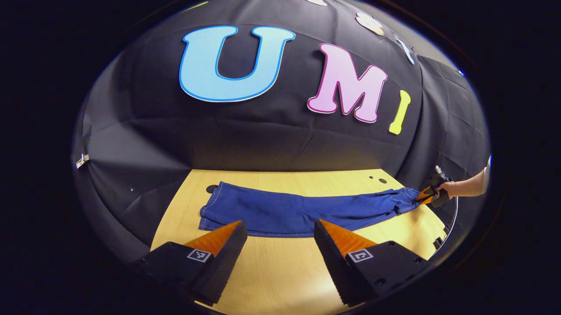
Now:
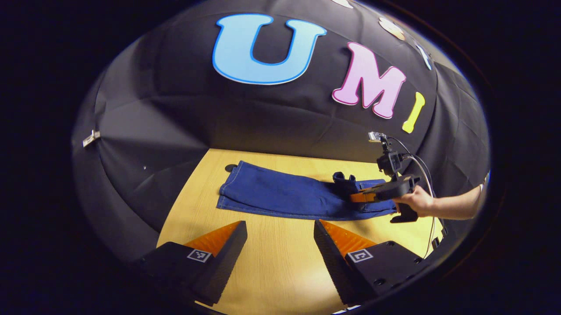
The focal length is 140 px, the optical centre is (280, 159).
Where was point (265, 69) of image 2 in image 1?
[232, 85]
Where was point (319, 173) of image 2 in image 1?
[303, 188]
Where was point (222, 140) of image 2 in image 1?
[203, 160]
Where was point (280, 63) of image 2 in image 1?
[247, 77]
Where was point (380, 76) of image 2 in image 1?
[359, 77]
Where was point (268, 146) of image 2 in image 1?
[247, 164]
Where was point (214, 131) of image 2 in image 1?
[194, 151]
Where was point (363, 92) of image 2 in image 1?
[342, 97]
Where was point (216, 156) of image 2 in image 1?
[198, 177]
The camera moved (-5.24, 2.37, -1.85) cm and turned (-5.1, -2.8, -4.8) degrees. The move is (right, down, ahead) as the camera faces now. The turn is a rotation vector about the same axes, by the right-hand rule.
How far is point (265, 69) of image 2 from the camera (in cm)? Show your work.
Same point in image 1: (232, 85)
Lens distortion: too large to triangulate
Depth ≈ 31.8 cm
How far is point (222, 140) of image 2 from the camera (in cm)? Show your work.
Same point in image 1: (203, 160)
Lens distortion: too large to triangulate
Depth ≈ 53.6 cm
